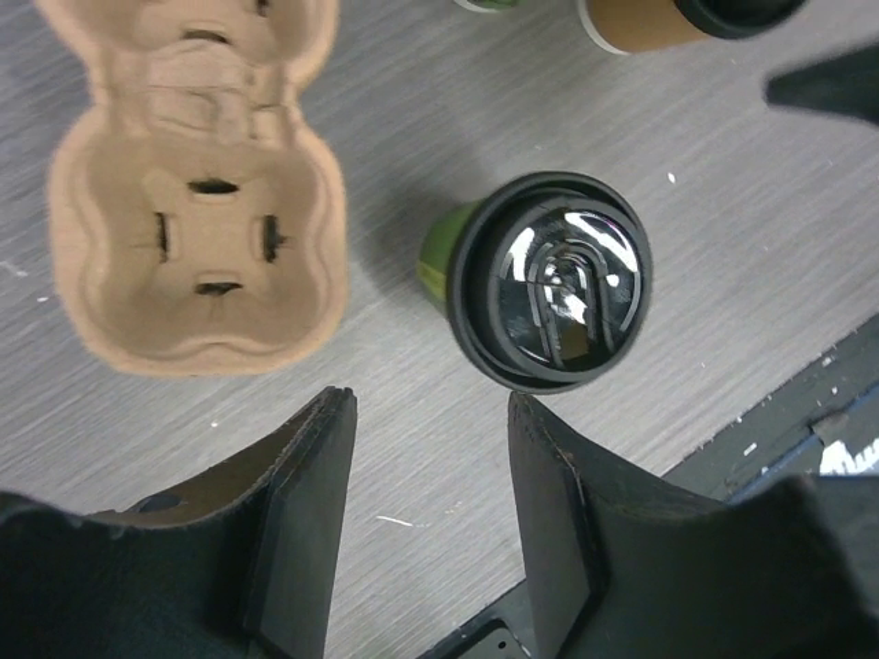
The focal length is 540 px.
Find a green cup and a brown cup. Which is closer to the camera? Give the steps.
Green cup: at (536, 271), depth ≈ 19.9 cm
Brown cup: at (624, 26), depth ≈ 27.5 cm
Comparison: 19.9 < 27.5
Closer: green cup
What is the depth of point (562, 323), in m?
0.208
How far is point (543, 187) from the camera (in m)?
0.205
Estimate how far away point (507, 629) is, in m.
0.381
